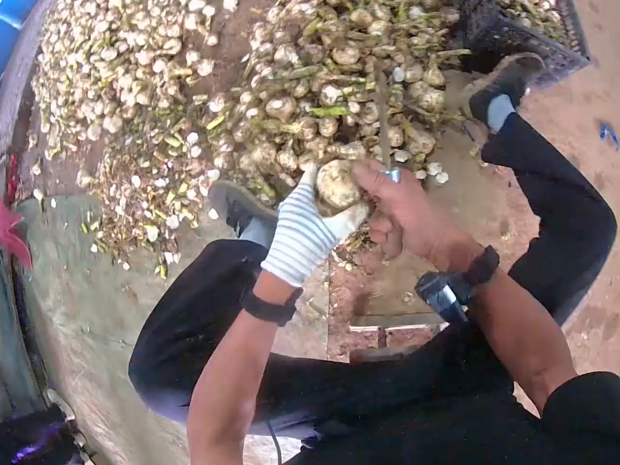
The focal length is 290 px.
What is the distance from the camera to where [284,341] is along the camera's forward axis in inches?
28.98

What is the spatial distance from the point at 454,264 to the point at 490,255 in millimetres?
44

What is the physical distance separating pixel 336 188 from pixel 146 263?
2.454ft

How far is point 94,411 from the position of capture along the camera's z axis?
38.07 inches

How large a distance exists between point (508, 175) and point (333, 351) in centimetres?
64.9

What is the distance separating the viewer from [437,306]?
28.5cm

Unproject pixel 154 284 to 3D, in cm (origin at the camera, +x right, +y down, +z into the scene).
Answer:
(-48.7, 16.2, 81.4)

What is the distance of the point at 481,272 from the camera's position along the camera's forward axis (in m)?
0.28

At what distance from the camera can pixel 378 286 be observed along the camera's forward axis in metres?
0.69

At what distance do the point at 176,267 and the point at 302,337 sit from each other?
41.2cm

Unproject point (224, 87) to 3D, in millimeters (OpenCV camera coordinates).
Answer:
(-254, -420, 753)

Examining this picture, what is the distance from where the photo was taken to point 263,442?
757 millimetres

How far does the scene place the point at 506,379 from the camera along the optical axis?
338mm

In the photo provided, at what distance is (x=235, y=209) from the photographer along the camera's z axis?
651mm

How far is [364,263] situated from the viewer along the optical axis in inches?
27.21

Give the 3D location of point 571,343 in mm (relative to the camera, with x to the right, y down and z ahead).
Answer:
(853, 371, 621)

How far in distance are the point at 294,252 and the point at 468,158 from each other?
546 millimetres
